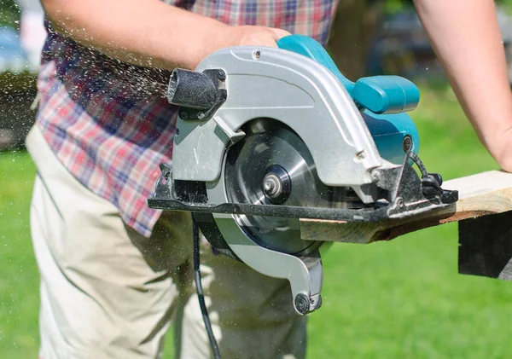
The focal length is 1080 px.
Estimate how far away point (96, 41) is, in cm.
121.6
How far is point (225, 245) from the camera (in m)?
1.20
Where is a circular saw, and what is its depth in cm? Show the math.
Location: (292, 155)
Edges: (174, 147), (456, 193)
Size in the image = sqrt((456 - 174)**2 + (193 - 147)**2) = 286 px
Physical size ~ 29.0 cm
Distance = focal length * physical size / size in the image = 1080 * 29.0 / 286 = 109.5 cm
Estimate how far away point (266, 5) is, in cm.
140.2
